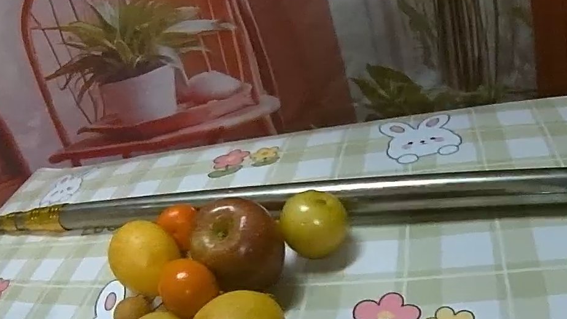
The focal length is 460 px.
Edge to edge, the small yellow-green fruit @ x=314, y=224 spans 0.048 m.
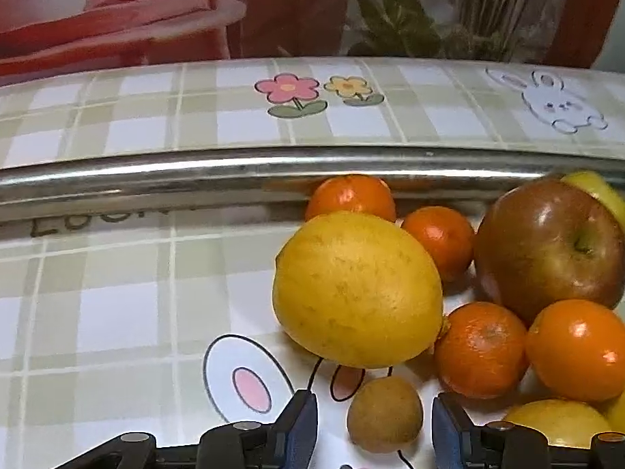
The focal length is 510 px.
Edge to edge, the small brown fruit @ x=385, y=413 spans 0.026 m.
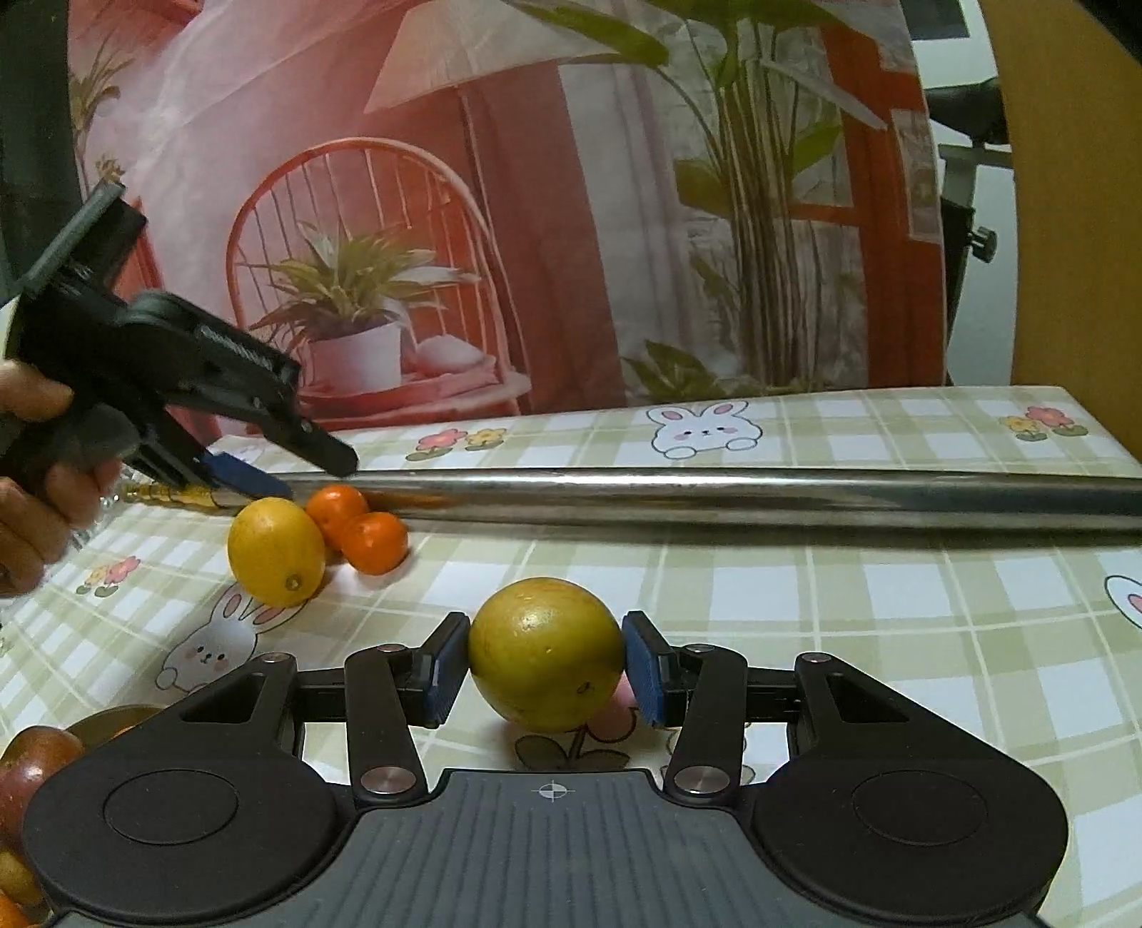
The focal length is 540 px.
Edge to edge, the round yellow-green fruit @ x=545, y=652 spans 0.041 m.
